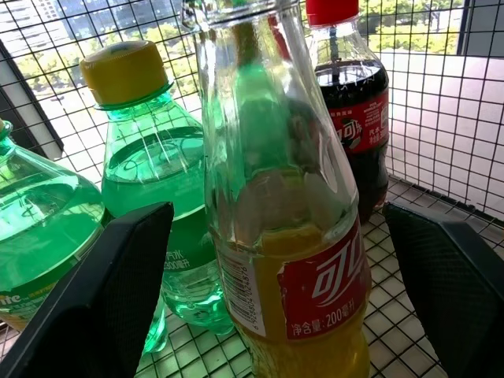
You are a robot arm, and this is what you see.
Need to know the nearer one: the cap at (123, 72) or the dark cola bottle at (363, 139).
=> The cap.
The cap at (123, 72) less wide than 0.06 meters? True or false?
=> True.
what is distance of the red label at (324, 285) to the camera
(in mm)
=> 91 millimeters.
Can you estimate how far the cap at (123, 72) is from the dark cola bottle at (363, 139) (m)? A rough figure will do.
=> 0.16 meters.
